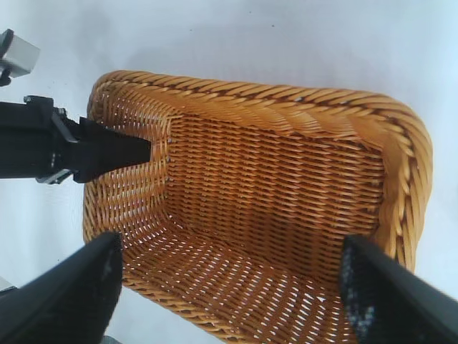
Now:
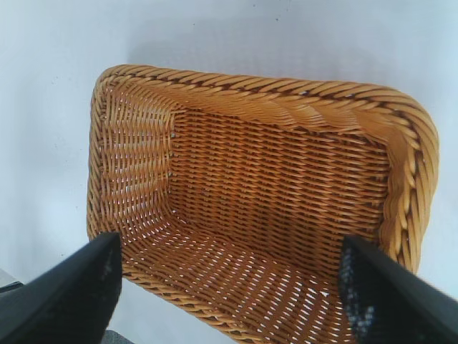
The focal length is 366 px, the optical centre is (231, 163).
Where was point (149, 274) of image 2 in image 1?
[145, 280]
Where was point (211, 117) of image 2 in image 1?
[207, 122]
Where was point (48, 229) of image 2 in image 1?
[44, 234]
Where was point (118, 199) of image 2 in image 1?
[114, 204]
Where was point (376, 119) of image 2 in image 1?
[370, 125]
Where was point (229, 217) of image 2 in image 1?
[225, 222]
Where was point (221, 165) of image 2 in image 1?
[217, 171]
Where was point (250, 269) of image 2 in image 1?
[246, 274]
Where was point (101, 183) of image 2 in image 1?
[98, 188]
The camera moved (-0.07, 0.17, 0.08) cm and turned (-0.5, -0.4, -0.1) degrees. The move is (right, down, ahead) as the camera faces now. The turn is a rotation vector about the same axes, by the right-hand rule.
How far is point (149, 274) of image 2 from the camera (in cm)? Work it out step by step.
Same point in image 1: (145, 280)
Lens distortion: small
With the camera's turn undone = (145, 280) rotated by (0.5, 0.4, 0.1) degrees = (148, 276)
Disparity in y = 276 - 274 = 2 px, too small to triangulate
Estimated depth ~ 32.2 cm
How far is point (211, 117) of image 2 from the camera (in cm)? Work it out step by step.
Same point in image 1: (207, 122)
Lens distortion: small
With the camera's turn undone = (207, 122) rotated by (0.5, 0.4, 0.1) degrees = (210, 119)
Disparity in y = 119 - 117 = 2 px, too small to triangulate
Estimated depth ~ 35.2 cm
